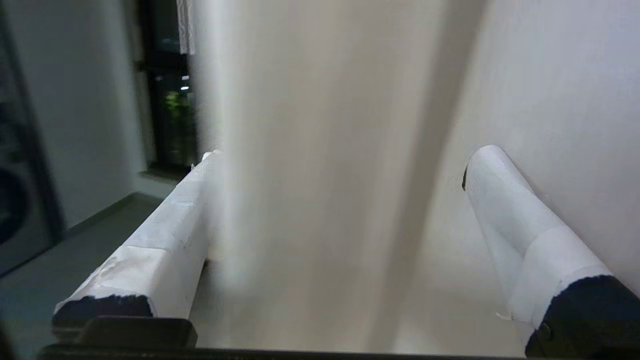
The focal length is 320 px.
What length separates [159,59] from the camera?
2170mm

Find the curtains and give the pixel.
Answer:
(320, 225)

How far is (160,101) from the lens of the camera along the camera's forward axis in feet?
7.533
